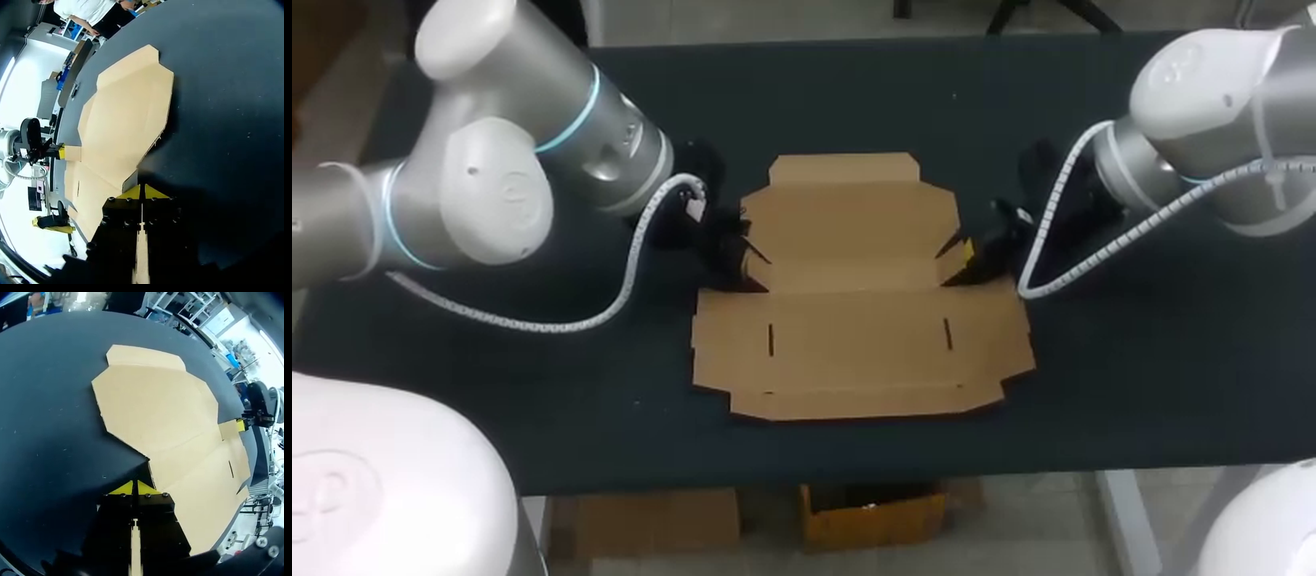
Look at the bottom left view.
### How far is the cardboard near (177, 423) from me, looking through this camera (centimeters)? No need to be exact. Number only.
18

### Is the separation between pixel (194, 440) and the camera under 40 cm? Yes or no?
yes

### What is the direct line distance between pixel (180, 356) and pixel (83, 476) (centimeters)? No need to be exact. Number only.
35

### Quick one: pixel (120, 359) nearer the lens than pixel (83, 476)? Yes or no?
no

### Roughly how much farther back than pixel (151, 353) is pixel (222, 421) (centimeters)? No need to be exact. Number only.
7

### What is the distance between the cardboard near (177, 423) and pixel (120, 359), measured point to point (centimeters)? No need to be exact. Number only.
13

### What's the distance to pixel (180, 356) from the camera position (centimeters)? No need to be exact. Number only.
28

